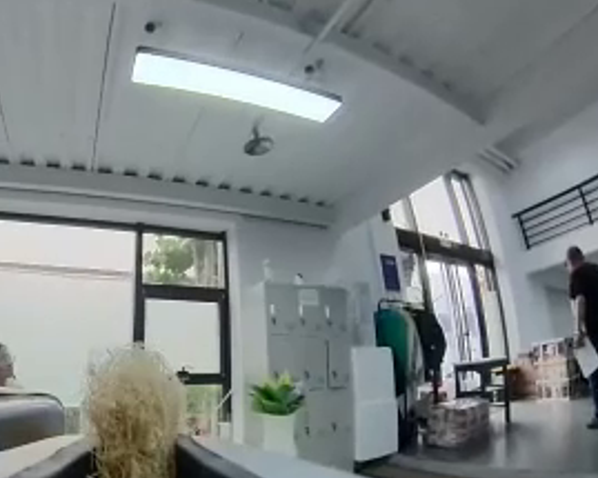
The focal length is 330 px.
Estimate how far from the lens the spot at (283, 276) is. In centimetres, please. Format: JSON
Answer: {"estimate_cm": 352.5}
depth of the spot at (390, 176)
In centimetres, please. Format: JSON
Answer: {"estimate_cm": 346.7}
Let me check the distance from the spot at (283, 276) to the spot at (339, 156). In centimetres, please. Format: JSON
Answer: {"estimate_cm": 127.4}
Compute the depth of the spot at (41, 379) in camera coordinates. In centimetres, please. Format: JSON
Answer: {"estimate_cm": 202.8}
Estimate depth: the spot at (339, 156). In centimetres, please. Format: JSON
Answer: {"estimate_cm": 316.9}
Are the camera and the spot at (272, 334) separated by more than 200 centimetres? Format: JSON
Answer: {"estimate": true}
